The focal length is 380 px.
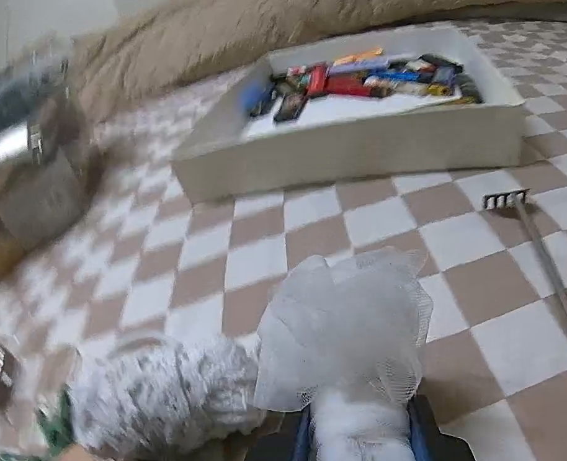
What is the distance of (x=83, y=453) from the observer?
0.139m

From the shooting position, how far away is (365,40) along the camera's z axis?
487mm

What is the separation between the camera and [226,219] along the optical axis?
290mm

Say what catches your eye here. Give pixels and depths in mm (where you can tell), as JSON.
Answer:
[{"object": "grey-white fluffy ball", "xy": [158, 402], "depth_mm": 121}, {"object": "white mesh pouf", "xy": [357, 353]}]

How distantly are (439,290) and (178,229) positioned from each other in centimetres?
20.7

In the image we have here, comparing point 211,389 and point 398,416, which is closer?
point 398,416

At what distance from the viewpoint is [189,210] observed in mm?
321

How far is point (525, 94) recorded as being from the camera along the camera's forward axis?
32.9 centimetres

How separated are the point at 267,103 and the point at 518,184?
323 millimetres

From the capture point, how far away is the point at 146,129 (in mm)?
596

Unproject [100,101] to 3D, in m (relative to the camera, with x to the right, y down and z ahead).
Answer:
(-0.441, -0.319, 0.802)

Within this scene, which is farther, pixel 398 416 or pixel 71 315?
pixel 71 315

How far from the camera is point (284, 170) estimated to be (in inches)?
11.15

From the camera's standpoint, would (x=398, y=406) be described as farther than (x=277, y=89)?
No

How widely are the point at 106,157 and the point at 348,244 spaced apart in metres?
0.495

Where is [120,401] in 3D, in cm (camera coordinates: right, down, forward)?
(-6.3, 5.8, 12.2)

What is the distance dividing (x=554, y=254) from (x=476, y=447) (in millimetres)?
114

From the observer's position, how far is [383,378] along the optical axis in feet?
0.312
